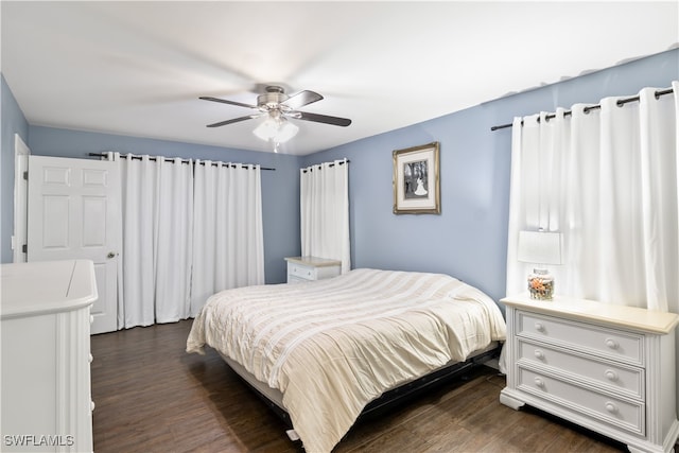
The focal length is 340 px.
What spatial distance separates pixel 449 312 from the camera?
105 inches

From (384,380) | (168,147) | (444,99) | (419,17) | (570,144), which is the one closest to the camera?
(419,17)

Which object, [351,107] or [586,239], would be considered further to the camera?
[351,107]

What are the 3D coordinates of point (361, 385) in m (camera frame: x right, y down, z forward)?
(0.13, 0.94, 2.02)

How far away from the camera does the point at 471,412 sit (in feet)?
7.91

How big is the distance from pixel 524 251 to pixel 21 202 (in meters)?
4.67

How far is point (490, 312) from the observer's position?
9.53 feet

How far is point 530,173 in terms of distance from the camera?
9.04 ft

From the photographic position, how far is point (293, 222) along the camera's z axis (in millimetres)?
5707

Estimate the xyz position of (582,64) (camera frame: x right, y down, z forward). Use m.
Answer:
(1.66, -1.11, 2.34)

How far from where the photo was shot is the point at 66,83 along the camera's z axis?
8.48 feet

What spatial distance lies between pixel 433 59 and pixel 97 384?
359cm

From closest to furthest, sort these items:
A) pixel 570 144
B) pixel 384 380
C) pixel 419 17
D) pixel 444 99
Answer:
pixel 419 17, pixel 384 380, pixel 570 144, pixel 444 99

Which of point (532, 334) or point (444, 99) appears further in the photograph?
point (444, 99)

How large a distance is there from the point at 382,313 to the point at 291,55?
6.24 ft

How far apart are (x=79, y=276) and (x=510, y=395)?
8.99ft

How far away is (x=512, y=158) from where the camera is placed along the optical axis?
2844 millimetres

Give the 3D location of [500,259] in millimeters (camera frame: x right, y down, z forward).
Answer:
(1442, 295, 3074)

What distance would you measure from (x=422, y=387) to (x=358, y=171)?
9.45 feet

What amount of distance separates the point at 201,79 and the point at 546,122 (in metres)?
2.65

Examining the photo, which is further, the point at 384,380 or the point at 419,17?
the point at 384,380

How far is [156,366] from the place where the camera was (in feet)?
10.4

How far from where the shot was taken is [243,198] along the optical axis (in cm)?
503
